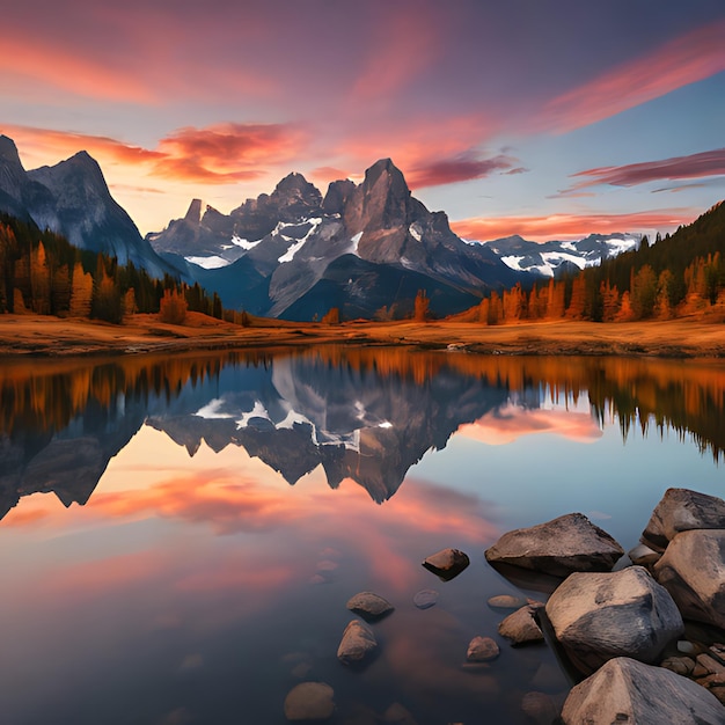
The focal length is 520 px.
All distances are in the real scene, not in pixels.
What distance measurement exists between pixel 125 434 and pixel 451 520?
23911 mm

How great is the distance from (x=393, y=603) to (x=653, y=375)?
61.7m

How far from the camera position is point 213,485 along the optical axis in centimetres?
2256

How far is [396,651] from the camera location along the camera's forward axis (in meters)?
10.0

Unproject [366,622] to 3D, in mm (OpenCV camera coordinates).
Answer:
(86, 5516, 11055)

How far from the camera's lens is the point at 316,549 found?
15109 millimetres

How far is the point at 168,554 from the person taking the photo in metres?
14.9

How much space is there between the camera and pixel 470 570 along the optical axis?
13625mm

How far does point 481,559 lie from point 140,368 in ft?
237

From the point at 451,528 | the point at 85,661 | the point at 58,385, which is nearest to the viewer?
the point at 85,661

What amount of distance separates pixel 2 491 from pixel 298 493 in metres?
11.7

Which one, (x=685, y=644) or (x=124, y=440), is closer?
(x=685, y=644)

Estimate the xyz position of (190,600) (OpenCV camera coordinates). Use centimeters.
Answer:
(-399, 553, 1210)

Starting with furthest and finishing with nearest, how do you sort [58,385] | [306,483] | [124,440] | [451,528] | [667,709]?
[58,385], [124,440], [306,483], [451,528], [667,709]

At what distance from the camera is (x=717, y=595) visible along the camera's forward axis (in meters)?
10.7

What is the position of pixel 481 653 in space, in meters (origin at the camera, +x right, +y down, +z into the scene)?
(2.23, 5.48, 9.80)

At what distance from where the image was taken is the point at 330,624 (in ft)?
35.8

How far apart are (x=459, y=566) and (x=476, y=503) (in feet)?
20.7

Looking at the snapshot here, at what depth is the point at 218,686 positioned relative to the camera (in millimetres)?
9102

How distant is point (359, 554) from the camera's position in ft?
48.7

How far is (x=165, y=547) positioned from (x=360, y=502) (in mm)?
7145

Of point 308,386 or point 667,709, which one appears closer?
point 667,709

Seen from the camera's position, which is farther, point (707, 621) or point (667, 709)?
point (707, 621)
